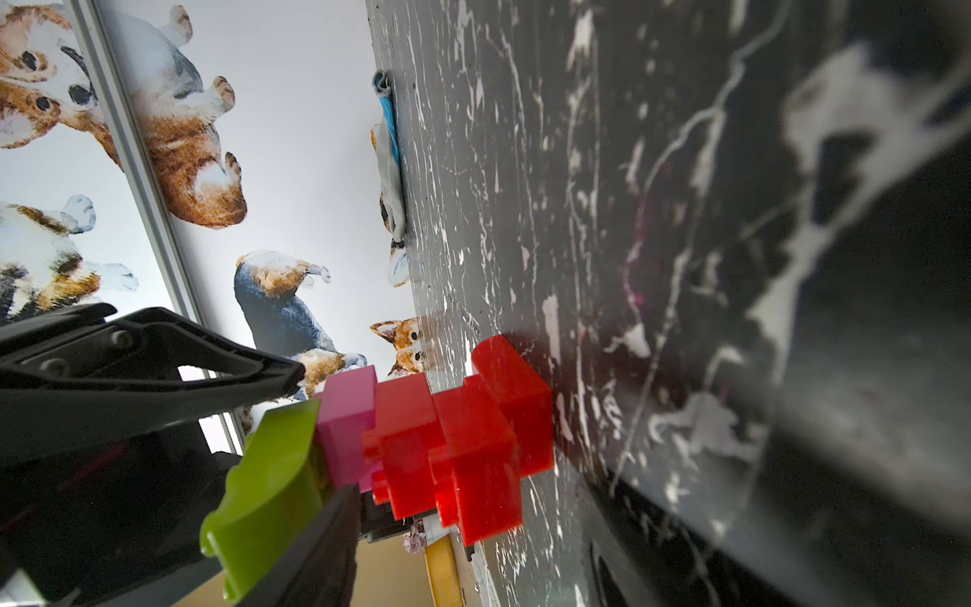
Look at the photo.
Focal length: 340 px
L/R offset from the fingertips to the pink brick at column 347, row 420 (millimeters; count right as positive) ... -42
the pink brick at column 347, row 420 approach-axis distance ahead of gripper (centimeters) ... 2.1
